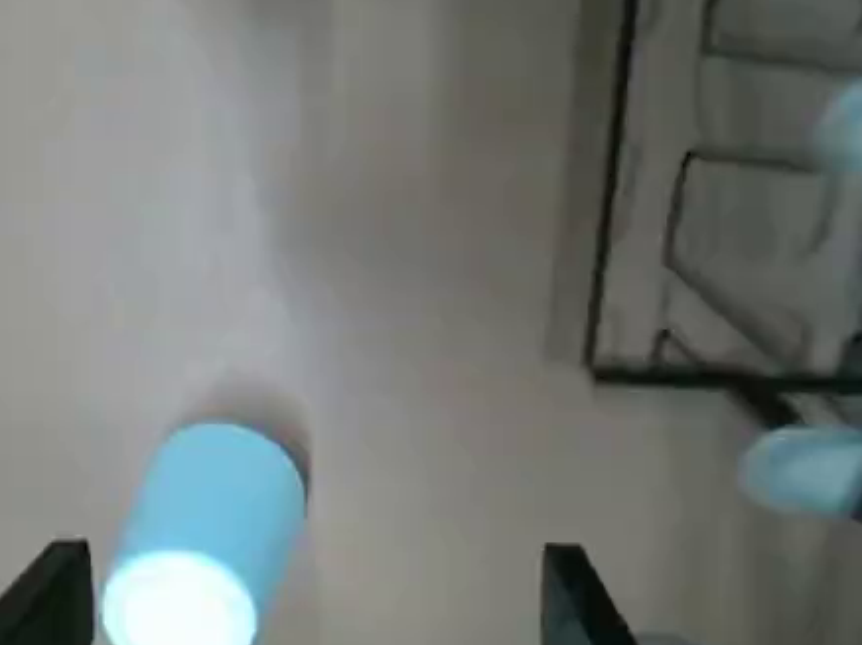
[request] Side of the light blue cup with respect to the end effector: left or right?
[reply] left
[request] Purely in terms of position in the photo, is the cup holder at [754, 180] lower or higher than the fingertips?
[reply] higher
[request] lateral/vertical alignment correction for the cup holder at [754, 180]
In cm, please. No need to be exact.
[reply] 16 right / 8 up
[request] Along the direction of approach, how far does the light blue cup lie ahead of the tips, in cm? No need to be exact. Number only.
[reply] 11
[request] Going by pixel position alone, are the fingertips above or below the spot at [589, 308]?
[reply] below
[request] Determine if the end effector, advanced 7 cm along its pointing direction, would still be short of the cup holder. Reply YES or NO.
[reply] YES
